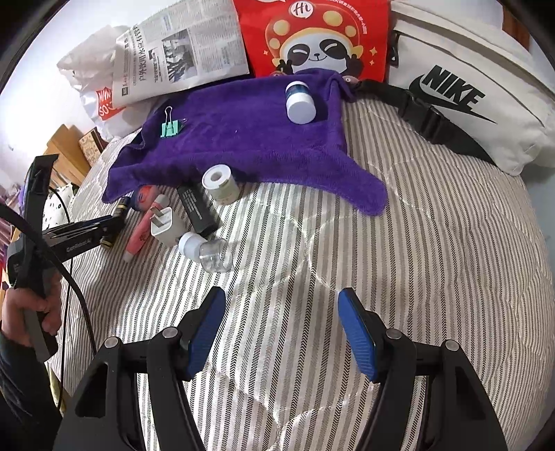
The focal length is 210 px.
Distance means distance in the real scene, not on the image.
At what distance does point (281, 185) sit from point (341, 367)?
17.1cm

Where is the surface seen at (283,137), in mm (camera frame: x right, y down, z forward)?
(3, -119, 240)

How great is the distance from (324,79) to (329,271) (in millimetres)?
282

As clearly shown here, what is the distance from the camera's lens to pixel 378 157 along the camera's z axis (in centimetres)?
20.9

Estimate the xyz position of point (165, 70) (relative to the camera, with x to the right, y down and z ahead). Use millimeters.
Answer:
(-218, -312, 268)

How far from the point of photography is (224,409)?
0.392 ft

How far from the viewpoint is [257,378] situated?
0.427 ft

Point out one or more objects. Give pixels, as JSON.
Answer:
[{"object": "white Nike bag", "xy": [468, 90]}, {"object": "small clear bottle", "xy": [207, 251]}]

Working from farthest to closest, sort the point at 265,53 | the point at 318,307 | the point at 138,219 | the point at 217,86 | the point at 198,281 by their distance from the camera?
1. the point at 217,86
2. the point at 265,53
3. the point at 138,219
4. the point at 198,281
5. the point at 318,307

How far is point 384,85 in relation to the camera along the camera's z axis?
0.248 meters

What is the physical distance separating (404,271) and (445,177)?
0.133 meters

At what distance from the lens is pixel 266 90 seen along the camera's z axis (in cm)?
29.4

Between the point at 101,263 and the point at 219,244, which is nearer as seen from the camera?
the point at 219,244

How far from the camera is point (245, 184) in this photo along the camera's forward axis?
21.8 centimetres

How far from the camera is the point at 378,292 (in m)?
0.146

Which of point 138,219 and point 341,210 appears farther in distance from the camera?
point 138,219

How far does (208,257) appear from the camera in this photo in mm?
177

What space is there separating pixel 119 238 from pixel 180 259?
12.1 centimetres
